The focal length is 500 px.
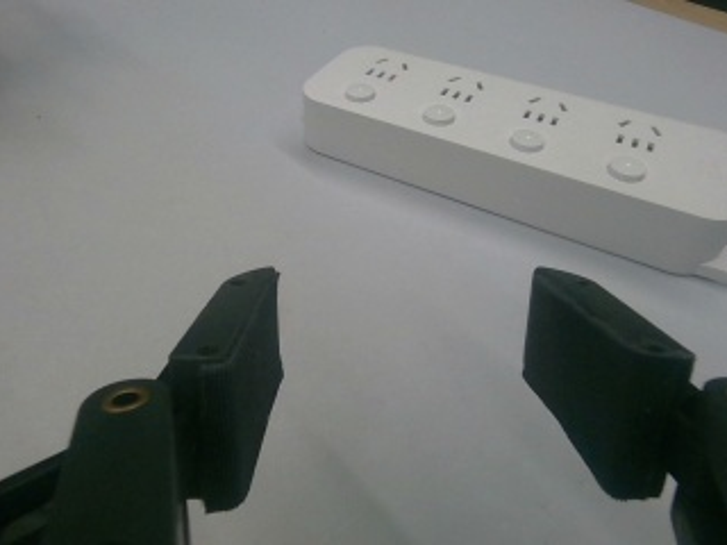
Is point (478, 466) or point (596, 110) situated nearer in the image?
point (478, 466)

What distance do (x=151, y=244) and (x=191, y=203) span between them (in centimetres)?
3.0

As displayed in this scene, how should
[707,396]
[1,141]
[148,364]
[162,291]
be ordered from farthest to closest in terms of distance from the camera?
[1,141] > [162,291] > [148,364] > [707,396]

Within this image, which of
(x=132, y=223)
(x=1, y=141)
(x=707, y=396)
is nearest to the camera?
(x=707, y=396)

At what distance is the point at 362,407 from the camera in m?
0.167

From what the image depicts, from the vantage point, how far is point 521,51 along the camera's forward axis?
1.122ft

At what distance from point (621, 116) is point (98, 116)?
280mm

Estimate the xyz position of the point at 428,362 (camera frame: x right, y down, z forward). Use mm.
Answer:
(23, 32, 179)

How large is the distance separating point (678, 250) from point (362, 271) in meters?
0.127

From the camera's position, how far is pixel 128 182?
0.243 metres

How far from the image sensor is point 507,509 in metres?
0.147

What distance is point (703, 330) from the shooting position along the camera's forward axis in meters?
0.192

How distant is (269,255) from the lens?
0.213 meters

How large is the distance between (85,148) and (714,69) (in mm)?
392

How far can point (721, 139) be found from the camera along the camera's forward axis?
0.220m

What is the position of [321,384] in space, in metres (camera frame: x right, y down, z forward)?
(-0.015, 0.039, 0.172)

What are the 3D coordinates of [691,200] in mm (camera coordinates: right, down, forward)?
(126, -27, 192)

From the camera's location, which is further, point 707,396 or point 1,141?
point 1,141

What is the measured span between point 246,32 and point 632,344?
0.365m

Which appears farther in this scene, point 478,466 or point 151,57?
point 151,57

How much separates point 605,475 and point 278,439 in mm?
106

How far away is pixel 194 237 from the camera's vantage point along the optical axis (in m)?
0.219

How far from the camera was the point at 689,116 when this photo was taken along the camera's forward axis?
291mm
